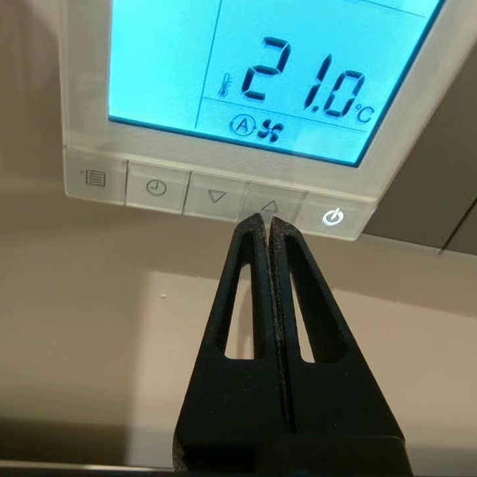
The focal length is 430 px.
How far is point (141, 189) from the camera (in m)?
0.114
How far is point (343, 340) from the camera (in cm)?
8.7
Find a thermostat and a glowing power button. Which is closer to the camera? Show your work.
Thermostat: at (250, 105), depth ≈ 10.0 cm
Glowing power button: at (332, 217), depth ≈ 12.3 cm
Compare the depths: 10.0 < 12.3
Closer: thermostat
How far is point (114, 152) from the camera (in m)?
0.107
